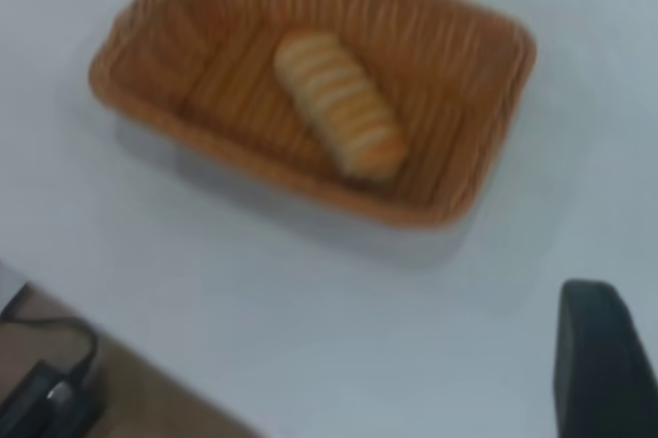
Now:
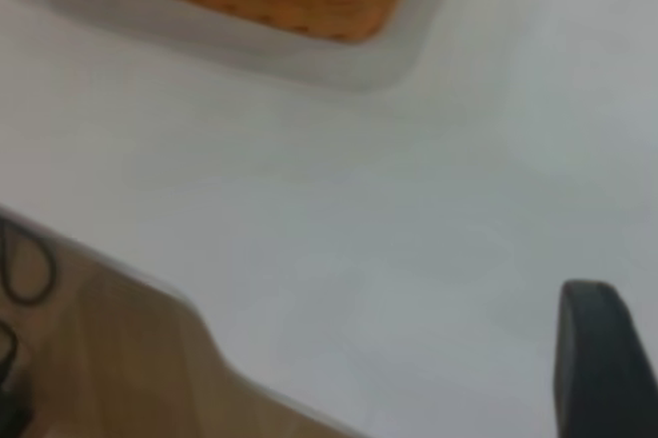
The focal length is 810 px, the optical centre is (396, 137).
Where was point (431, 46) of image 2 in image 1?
[474, 236]
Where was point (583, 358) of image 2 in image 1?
on the gripper
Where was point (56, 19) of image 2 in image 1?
[180, 190]
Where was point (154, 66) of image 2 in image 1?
[252, 238]
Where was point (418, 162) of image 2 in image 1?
[454, 343]
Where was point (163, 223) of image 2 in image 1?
[252, 381]
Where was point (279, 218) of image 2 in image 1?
[341, 384]
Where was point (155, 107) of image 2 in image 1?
[251, 276]
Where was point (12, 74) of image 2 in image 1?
[144, 238]
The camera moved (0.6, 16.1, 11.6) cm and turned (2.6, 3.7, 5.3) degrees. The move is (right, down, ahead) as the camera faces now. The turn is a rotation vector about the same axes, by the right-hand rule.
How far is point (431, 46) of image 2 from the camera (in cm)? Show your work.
Match in image 1: (474, 236)
Lens distortion: small
With the camera's turn undone = (474, 236) rotated by (-2.6, -3.7, -5.3) degrees = (432, 268)
Shift in y = 268 - 46 = 222 px
Pixels from centre = 268 - 137 = 131 px
Depth = (focal length * move down - pixels from centre * move ahead) / shift = (810 * 16.1 - 131 * 11.6) / 222 = (13041 - 1519.6) / 222 = 11521.4 / 222 = 51.9 cm
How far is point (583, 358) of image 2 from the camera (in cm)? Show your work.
Match in image 1: it moves with the camera, so can't triangulate
Depth by eye ~ 10.0 cm
